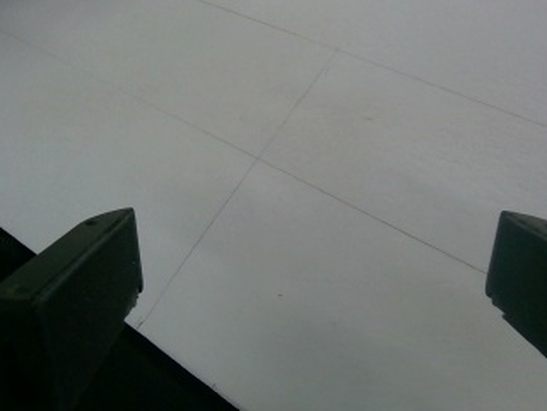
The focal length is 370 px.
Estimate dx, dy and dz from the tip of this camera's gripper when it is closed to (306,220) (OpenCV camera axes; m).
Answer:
(0.007, 0.001, 0.082)

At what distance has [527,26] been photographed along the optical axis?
0.227 meters

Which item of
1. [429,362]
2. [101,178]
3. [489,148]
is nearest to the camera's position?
[429,362]

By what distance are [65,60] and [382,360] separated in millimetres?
279

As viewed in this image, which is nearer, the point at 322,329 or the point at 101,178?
the point at 322,329

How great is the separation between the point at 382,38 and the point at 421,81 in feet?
0.136

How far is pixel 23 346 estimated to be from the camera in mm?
59

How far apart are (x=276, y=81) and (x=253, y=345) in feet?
0.510

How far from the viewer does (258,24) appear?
25.5cm

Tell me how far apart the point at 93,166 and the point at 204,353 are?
0.426 ft

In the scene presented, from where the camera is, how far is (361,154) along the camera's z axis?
0.206 m

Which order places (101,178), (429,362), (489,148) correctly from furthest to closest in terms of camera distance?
(101,178)
(489,148)
(429,362)

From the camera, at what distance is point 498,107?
0.678 ft

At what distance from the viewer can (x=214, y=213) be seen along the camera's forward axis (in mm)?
203

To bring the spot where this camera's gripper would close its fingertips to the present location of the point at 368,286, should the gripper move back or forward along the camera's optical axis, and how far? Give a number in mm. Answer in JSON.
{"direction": "forward", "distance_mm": 65}

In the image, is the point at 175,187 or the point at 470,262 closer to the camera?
the point at 470,262

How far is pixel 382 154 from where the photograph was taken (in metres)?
0.204

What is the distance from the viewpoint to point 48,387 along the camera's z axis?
2.40 inches

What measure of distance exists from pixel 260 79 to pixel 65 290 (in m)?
0.198

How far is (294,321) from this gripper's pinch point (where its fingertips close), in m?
0.079

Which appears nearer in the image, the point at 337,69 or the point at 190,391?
the point at 190,391

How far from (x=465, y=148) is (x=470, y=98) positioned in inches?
1.34

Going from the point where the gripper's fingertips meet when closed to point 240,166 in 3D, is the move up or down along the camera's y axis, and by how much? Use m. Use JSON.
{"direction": "up", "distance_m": 0.028}

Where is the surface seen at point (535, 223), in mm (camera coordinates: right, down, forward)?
(58, 4, 81)

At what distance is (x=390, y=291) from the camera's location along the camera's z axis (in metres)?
0.175

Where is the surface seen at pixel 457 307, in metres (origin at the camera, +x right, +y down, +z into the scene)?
(0.084, 0.047, 0.169)

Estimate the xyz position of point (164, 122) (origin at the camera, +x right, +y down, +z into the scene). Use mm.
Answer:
(-67, -52, 232)
